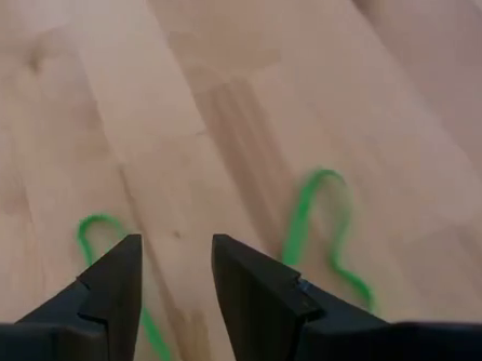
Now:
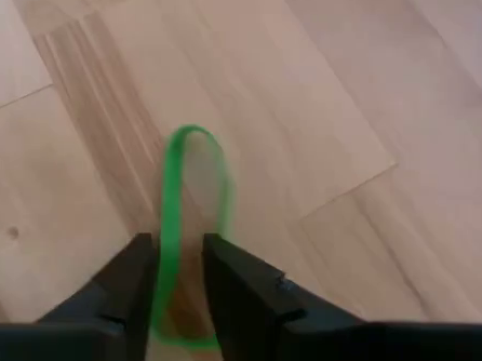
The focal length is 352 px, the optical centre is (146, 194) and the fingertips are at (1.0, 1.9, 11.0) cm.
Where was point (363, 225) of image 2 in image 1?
[467, 256]
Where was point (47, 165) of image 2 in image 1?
[201, 189]
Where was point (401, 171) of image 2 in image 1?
out of view
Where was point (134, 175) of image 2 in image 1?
[269, 202]
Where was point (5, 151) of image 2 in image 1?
[172, 177]
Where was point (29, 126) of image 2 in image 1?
[189, 160]
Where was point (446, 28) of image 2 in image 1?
out of view
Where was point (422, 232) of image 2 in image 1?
out of view
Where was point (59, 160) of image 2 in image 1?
[211, 186]
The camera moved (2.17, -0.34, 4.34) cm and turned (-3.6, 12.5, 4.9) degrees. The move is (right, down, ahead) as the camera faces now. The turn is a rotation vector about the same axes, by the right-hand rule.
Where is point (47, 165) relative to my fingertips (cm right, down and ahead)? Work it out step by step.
Match in image 1: (201, 189)
Lens distortion: small
Corrected for the turn = (201, 189) rotated by (3.6, -12.5, -4.9) degrees = (122, 166)
Disparity in x = 122 - 47 = 75 px
Pixels from centre = 122 - 146 = -24 px
Depth = (focal length * move right - pixels from centre * move ahead) / disparity = (352 * 2.17 - (-24) * 4.34) / 75 = (763.84 - (-104.16)) / 75 = 868 / 75 = 11.6 cm
Right of the camera = (x - centre x) * depth / focal length = (47 - 146) * 11.6 / 352 = -3.3 cm
Down from the camera = (y - centre y) * depth / focal length = (165 - 194) * 11.6 / 352 = -1.0 cm
From the fingertips = (right, down, depth) - fingertips = (-3.3, -1.0, 11.6) - (1.0, 1.9, 11.0) = (-4.3, -2.9, 0.6) cm
Is that point where the fingertips would close? no
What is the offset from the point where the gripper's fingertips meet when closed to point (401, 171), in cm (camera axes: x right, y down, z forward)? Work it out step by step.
Match in image 1: out of view, so can't triangulate
Depth by eye ~ 11.8 cm
Right of the camera ~ 8.7 cm
Down from the camera ~ -0.8 cm
From the fingertips = (right, down, depth) - fingertips = (8.7, -0.8, 11.8) - (1.0, 1.9, 11.0) = (7.7, -2.7, 0.8) cm
Is that point where the fingertips would close? no
